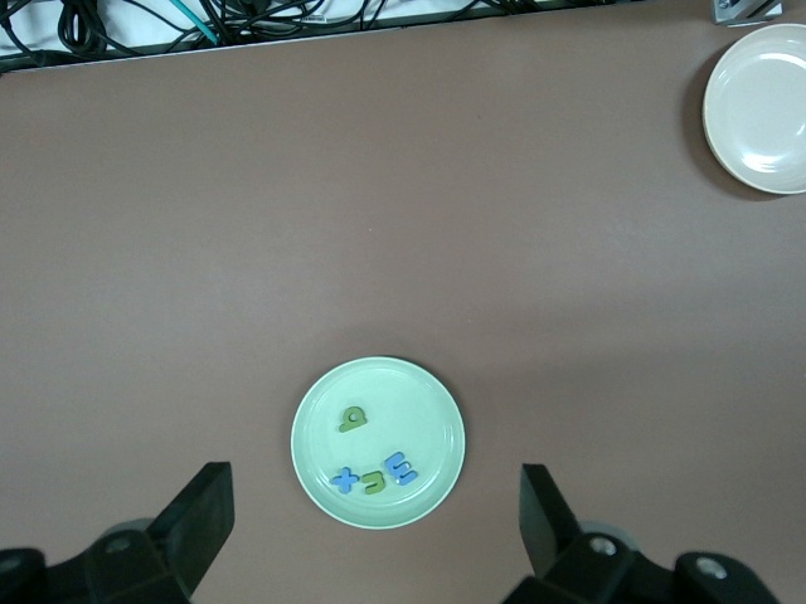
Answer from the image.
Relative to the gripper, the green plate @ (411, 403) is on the right.
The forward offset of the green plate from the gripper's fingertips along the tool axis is sixteen inches.
